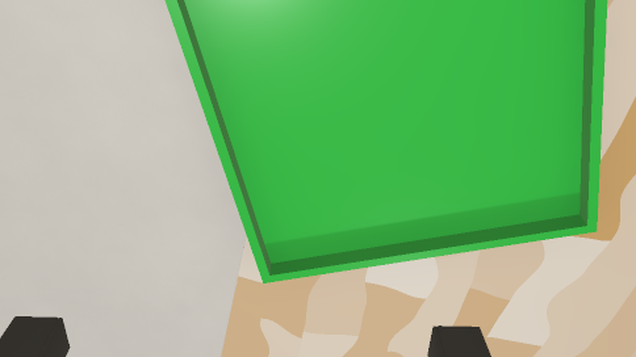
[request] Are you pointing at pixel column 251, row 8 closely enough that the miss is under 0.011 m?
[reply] nope
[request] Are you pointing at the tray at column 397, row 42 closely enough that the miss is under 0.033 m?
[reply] nope
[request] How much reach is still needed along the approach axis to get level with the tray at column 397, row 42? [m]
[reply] 0.192 m
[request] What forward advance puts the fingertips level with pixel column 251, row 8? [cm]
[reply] 19.3 cm
